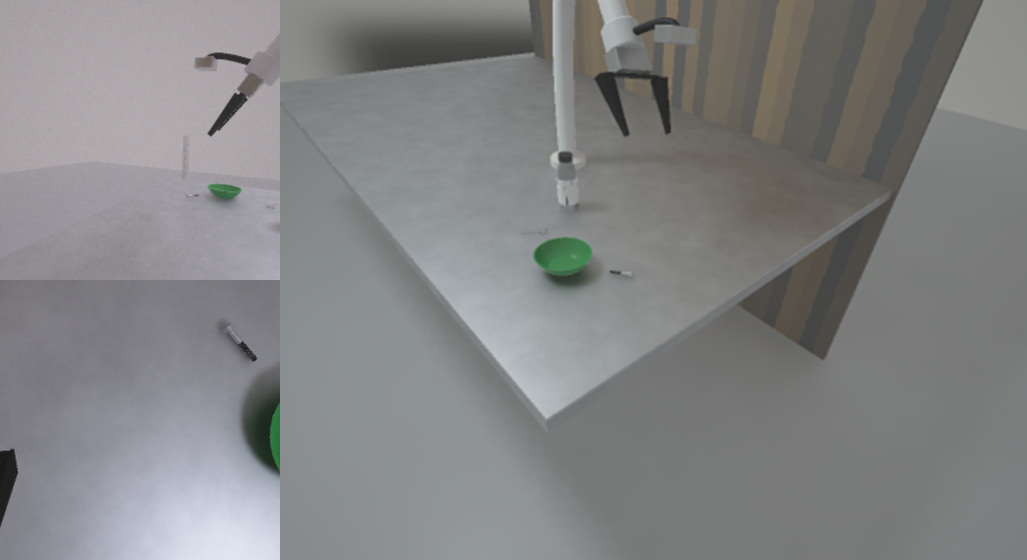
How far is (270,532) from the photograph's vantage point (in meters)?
0.38

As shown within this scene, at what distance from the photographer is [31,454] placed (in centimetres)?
33.5

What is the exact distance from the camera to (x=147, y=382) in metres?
0.35

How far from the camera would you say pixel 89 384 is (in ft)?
1.12

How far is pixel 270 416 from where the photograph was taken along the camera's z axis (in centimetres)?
37.6

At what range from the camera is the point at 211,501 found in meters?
0.37

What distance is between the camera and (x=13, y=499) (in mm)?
333
